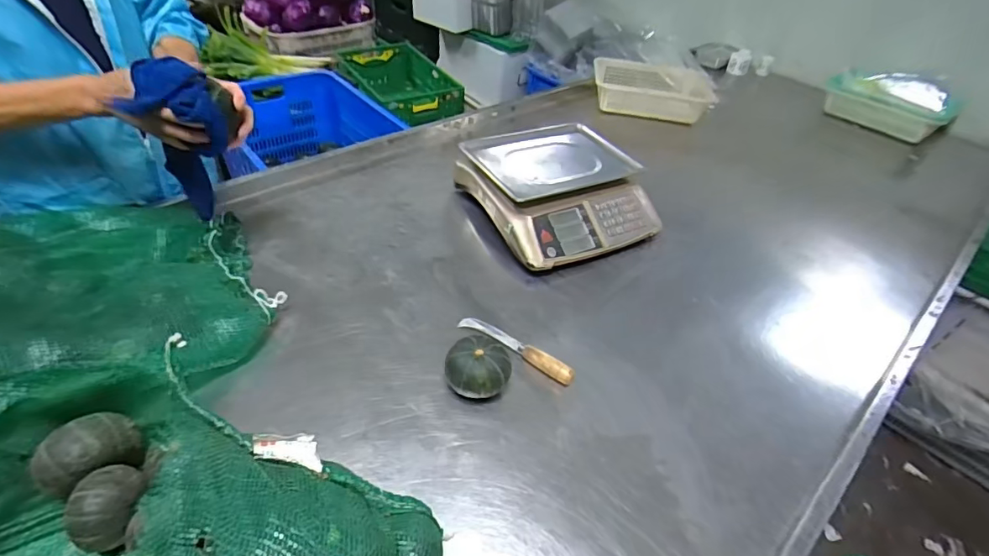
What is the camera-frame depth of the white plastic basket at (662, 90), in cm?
158.3
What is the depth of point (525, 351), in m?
0.780
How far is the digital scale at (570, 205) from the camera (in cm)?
106.8
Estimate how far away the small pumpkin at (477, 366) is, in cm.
72.5
